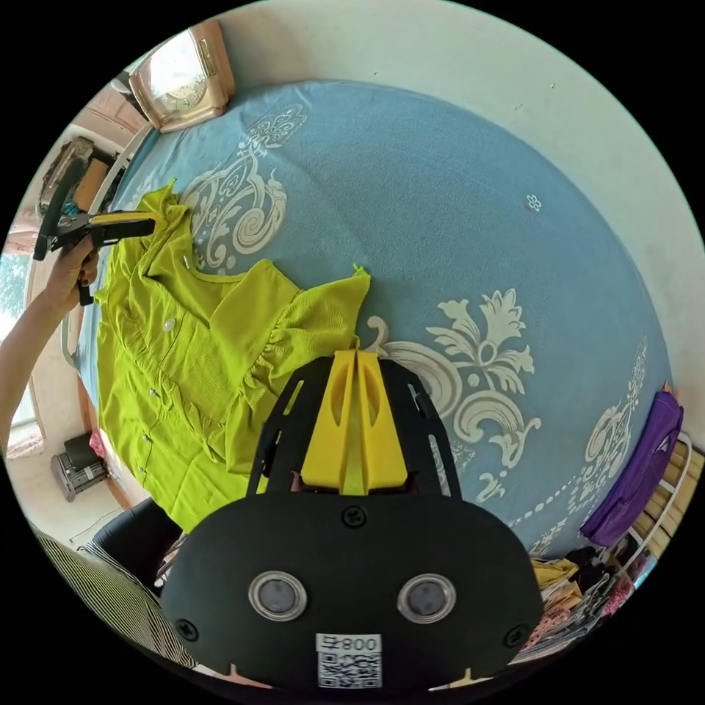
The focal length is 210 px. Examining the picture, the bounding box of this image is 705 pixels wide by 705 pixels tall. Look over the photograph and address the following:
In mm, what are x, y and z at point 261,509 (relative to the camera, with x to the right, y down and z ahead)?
(-24, 42, 44)

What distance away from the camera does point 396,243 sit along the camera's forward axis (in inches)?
6.88

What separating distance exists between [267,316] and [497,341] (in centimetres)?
22.5

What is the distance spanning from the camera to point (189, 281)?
0.20 metres

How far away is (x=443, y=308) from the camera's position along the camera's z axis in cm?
17.5

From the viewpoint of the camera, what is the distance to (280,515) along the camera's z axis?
0.04 meters

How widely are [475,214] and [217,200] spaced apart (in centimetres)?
32.4

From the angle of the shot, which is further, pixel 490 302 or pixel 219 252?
pixel 219 252

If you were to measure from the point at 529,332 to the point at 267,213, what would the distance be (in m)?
0.31

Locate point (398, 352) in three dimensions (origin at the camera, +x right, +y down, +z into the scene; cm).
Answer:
(4.3, -0.3, 18.6)

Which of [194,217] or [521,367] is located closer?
[521,367]

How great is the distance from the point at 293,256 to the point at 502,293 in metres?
0.21

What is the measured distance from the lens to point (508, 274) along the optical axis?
0.16 meters

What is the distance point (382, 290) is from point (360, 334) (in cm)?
4.6

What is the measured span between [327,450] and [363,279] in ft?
0.48

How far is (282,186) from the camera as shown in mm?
184

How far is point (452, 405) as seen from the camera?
0.605 feet

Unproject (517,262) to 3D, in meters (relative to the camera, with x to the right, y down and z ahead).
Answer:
(0.170, -0.096, 0.157)

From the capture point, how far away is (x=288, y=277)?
0.19 metres

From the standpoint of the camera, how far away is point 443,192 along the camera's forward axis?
0.16 meters
